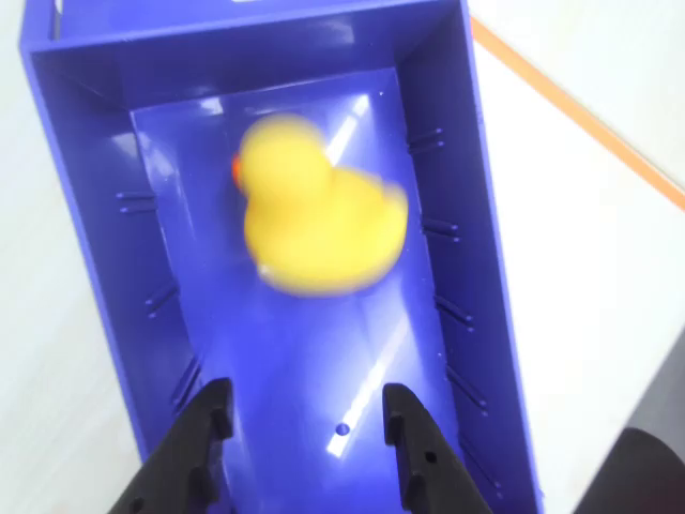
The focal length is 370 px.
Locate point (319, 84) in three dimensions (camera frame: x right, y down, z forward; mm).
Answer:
(3, -89, 168)

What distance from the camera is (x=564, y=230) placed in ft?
0.691

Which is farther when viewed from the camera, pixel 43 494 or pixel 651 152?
pixel 651 152

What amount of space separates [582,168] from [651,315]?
0.097m

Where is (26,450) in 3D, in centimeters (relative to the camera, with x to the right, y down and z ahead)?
(-12.0, 7.1, 15.5)

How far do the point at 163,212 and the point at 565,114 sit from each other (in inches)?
8.63

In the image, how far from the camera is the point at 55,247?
165mm

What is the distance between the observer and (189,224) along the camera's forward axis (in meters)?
0.163

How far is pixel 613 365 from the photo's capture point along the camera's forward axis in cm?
21.1

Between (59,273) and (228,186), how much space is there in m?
0.084

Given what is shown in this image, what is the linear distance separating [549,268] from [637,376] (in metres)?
0.084

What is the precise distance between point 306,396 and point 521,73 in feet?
0.674

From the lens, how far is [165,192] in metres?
0.159

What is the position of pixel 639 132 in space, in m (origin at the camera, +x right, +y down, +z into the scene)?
(0.188, -0.086, 0.210)

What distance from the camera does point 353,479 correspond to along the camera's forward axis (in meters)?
0.178

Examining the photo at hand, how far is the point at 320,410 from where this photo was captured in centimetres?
17.9

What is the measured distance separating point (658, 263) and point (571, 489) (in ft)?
0.469

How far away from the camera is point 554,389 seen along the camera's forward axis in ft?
0.663

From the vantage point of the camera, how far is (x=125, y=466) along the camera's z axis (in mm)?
161

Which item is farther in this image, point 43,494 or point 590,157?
point 590,157
